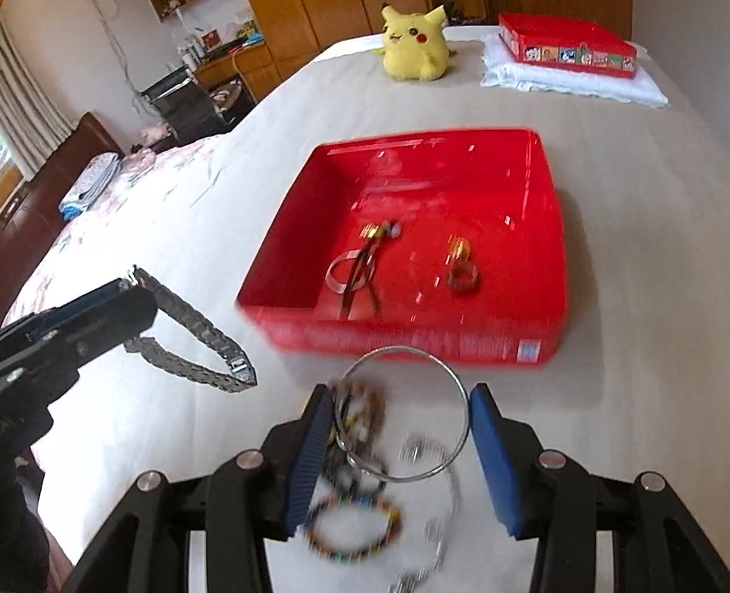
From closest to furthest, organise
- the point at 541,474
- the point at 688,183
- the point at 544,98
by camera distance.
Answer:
the point at 541,474 < the point at 688,183 < the point at 544,98

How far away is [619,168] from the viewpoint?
1.085ft

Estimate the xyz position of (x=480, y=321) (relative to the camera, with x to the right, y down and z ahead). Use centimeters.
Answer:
(7.0, 1.5, 20.6)

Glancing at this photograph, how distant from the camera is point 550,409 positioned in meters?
0.220

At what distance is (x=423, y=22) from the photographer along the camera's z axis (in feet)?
1.574

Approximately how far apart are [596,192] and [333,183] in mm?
308

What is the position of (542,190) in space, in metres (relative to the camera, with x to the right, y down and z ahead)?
(0.164, -0.102, 0.291)

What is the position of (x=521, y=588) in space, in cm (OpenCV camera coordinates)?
(9.7, 19.2, 15.5)

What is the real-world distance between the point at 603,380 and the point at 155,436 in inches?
16.67

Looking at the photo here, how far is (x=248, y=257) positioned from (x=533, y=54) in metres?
0.582

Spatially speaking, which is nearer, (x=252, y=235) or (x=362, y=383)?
(x=362, y=383)

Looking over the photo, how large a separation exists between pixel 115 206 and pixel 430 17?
6.327 ft

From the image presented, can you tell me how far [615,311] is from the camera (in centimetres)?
24.2

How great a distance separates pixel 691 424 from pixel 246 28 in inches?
134.40

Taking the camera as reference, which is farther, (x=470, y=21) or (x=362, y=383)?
(x=470, y=21)

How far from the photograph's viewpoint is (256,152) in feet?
1.894

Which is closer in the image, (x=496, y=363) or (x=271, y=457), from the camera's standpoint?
(x=271, y=457)

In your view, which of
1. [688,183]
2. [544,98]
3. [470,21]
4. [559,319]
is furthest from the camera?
[470,21]

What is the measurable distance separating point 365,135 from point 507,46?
39.1 centimetres

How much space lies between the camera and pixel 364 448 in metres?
0.244

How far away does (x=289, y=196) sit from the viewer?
345mm

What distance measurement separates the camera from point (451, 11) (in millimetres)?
1616

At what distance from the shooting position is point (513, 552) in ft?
0.564
